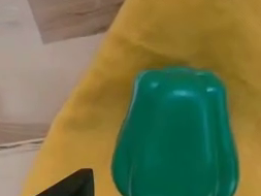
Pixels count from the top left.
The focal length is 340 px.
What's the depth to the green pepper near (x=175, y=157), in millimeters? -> 109 millimeters
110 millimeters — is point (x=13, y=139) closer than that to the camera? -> no
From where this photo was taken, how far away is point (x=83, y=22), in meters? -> 0.136 meters
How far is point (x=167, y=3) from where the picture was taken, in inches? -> 4.6 inches
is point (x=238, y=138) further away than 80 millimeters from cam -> yes
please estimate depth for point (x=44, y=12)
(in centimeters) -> 13.6 centimeters
